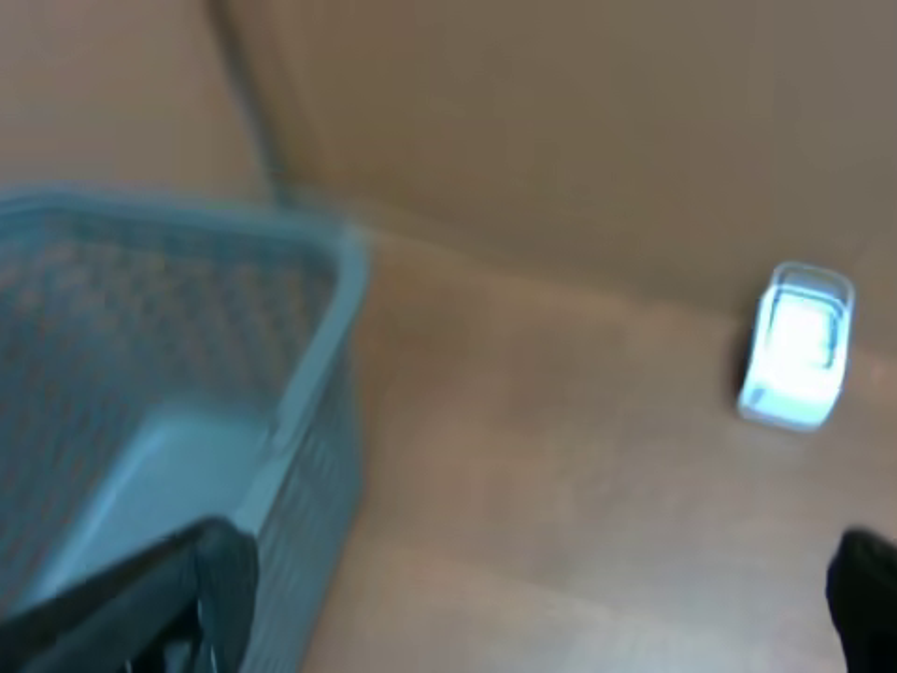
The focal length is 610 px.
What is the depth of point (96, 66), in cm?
56.1
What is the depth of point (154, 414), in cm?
59.5
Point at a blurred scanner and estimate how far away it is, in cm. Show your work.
Pixel: (797, 346)
Endpoints: (751, 336), (846, 357)
Span in pixels = √((846 - 751)² + (357 - 336)²) = 97 px
Actual span ≈ 9.6 cm
Depth = focal length × actual span / span in pixels = 610 × 9.6 / 97 = 60.4 cm
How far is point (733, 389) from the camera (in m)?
0.66
